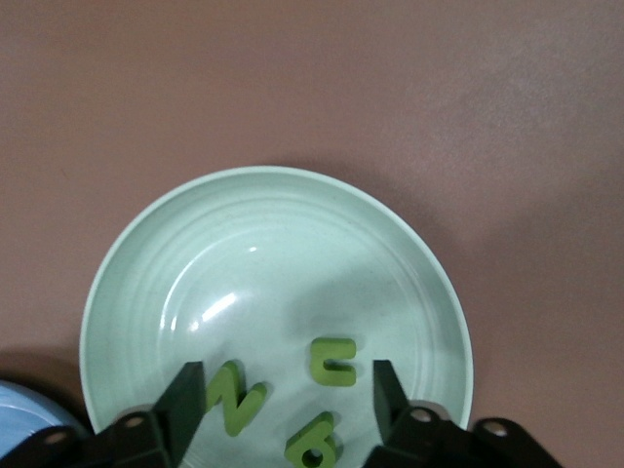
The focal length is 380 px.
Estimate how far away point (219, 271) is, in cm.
20.8
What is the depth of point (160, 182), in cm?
21.8
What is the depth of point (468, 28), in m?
0.19
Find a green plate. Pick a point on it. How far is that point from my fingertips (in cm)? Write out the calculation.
Where the fingertips would meet: pixel (289, 372), depth ≈ 16.4 cm
Green plate: pixel (263, 253), depth ≈ 20.5 cm
Forward = object depth − fingertip depth = 20.5 − 16.4 = 4.1 cm
Right of the fingertips ≈ -1.6 cm
Down from the fingertips ≈ -5.0 cm
Distance = √(forward² + right² + down²) = √(4.1² + (-1.6)² + (-5.0)²) = 6.7 cm
